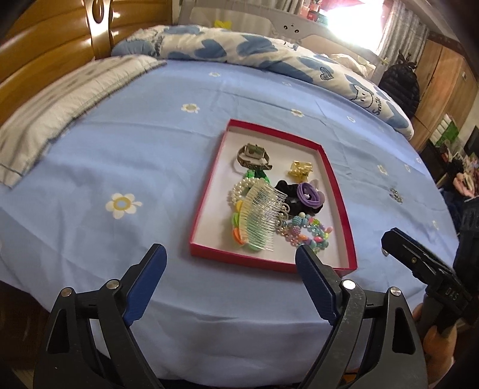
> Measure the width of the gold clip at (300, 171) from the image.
3.5 cm
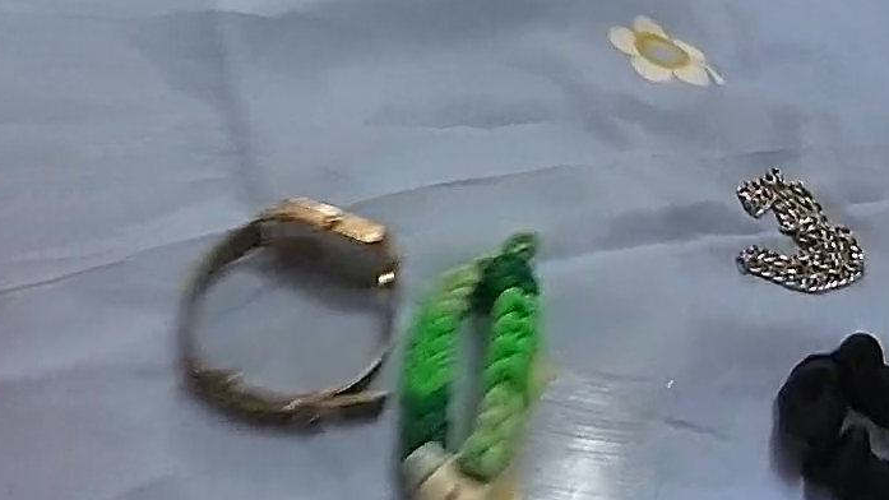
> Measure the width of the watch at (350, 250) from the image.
5.8 cm
